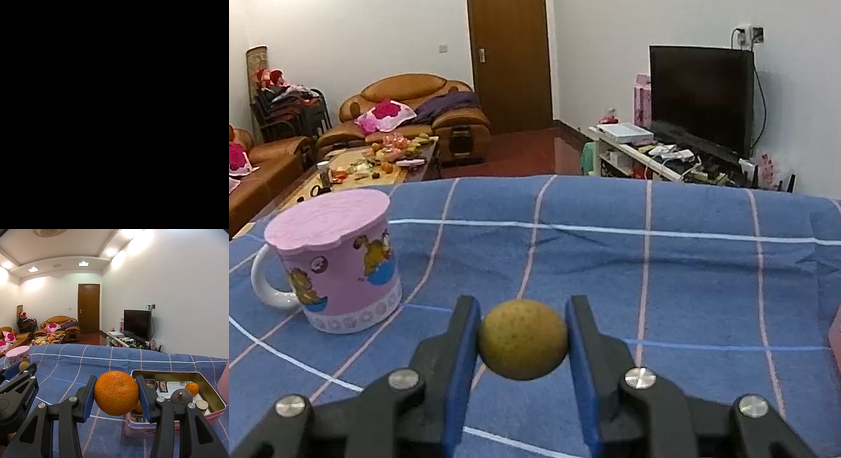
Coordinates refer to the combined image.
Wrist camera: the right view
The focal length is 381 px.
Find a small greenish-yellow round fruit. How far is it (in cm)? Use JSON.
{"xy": [522, 340], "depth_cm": 10.2}
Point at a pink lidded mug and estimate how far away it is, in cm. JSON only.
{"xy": [333, 259], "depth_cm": 22.7}
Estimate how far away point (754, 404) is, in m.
0.063
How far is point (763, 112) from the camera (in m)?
1.321
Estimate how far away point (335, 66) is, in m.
3.621
